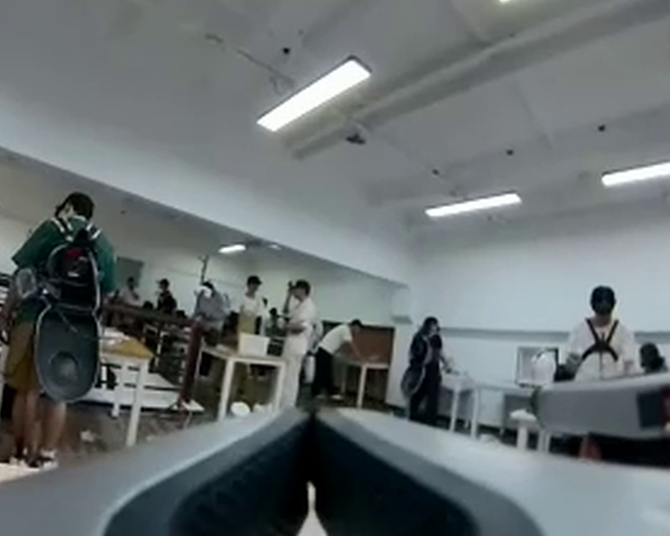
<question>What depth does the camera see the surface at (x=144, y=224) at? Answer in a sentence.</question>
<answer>Relative to the camera, the surface at (x=144, y=224) sits at a depth of 5.97 metres.</answer>
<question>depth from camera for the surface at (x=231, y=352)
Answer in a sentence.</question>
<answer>Along the camera's viewing axis, the surface at (x=231, y=352) is 3.64 metres out.</answer>
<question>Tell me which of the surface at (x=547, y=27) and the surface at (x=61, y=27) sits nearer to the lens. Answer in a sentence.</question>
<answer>Of the two, the surface at (x=547, y=27) and the surface at (x=61, y=27), the one nearest the camera is the surface at (x=547, y=27).</answer>
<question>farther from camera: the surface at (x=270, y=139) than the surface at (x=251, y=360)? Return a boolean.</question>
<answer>true</answer>
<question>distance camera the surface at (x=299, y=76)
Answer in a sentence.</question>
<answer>The camera is separated from the surface at (x=299, y=76) by 3.27 metres.</answer>
